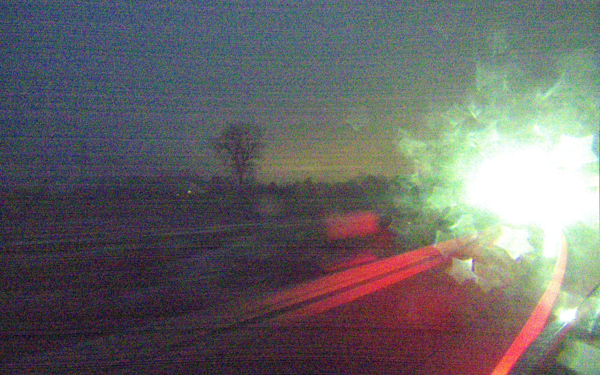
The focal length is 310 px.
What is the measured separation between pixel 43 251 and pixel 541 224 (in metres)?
15.4

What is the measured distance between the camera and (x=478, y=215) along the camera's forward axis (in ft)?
40.6

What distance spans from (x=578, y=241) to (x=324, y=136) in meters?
10.2

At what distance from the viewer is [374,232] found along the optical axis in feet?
31.0

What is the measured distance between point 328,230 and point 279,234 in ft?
4.96

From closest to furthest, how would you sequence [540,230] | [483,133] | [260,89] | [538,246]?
[260,89]
[538,246]
[540,230]
[483,133]

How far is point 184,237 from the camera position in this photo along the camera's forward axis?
8.38 m

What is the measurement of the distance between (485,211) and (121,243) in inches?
552

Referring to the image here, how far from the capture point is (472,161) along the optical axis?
58363mm

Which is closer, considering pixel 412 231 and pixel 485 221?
pixel 412 231

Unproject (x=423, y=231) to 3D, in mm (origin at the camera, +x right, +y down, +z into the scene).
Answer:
(3558, 1284, 8647)

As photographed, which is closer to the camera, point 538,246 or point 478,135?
point 538,246

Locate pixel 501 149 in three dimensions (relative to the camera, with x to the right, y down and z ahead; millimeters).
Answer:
(46766, -7623, 70712)

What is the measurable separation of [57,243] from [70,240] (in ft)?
1.26

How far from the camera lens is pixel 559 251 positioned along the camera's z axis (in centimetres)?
752

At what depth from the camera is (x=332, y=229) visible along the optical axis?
9.77 metres

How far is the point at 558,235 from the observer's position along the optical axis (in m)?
10.1

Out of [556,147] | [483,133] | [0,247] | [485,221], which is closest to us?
[0,247]

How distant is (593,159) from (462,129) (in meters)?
35.7

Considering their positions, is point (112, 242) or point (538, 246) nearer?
point (112, 242)

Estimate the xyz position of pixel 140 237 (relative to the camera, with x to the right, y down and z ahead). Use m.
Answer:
(-4.59, 1.51, 9.14)

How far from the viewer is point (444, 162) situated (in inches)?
2325

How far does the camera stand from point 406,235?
367 inches
